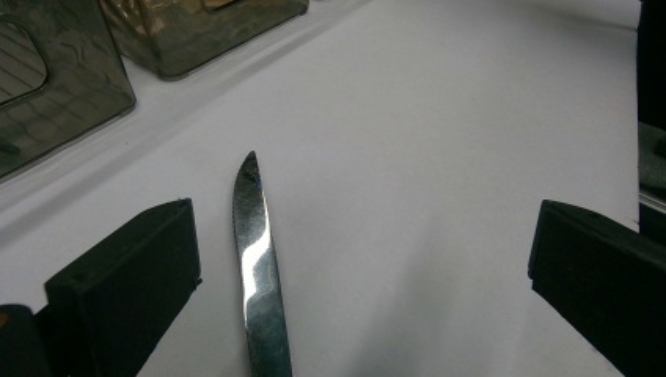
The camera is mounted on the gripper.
Prompt: Would you say point 101,58 is behind point 44,234, depth-wise, from the camera's view?
Response: Yes

Prompt: What's the camera's distance to the shiny steel table knife at 258,275 in centimeters?
Response: About 13 centimeters

Prompt: Which object, point 170,139 or point 244,65, has more distance to the camera?
Response: Point 244,65

Prompt: Give me the difference in range between point 563,123 and point 146,192, the first being farther. [centimeters]
Response: About 8 centimeters

Prompt: What's the z-distance of point 570,161 from the camera in centimeters?
Response: About 21 centimeters

Prompt: So how far is the shiny steel table knife at 258,275 from point 146,192 in centimeters?
Response: About 7 centimeters

Prompt: What is the Euclidean distance between point 570,161 and point 101,58 in centimeters?
Response: About 26 centimeters

